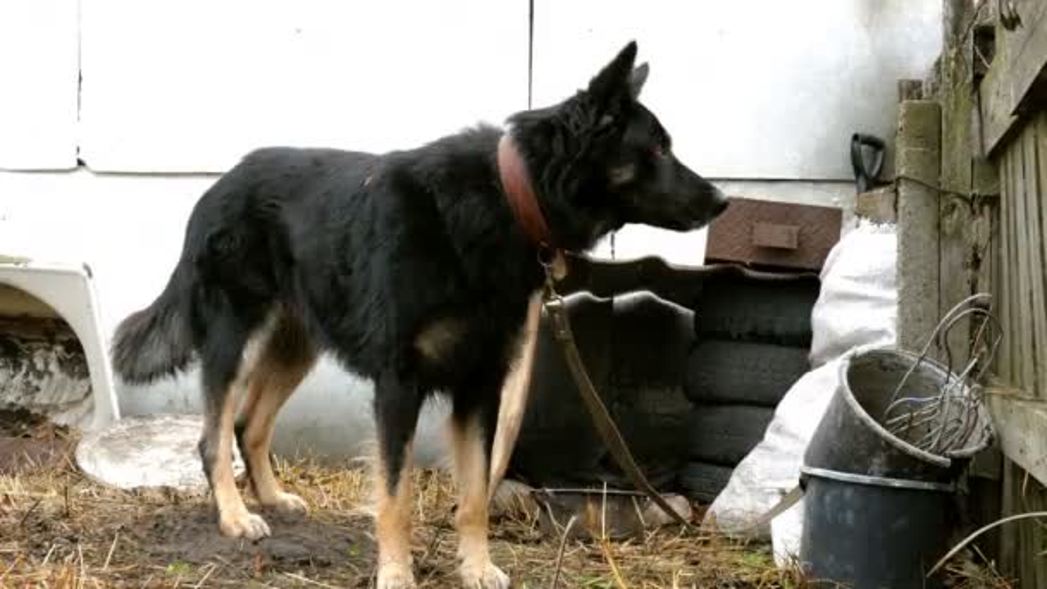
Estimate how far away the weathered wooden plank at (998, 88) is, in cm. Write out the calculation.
Edge pixels: (995, 36), (1000, 142)
Physical size ~ 30.4 cm
Size in pixels = sqrt((1000 - 995)**2 + (142 - 36)**2) = 106 px
Focal length ~ 1180 px
Distance = focal length * physical size / size in pixels = 1180 * 30.4 / 106 = 338.4 cm
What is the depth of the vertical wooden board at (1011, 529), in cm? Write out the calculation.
Edge pixels: (1013, 463), (1008, 576)
Physical size ~ 33.6 cm
Size in pixels = sqrt((1013 - 1008)**2 + (576 - 463)**2) = 113 px
Distance = focal length * physical size / size in pixels = 1180 * 33.6 / 113 = 350.9 cm
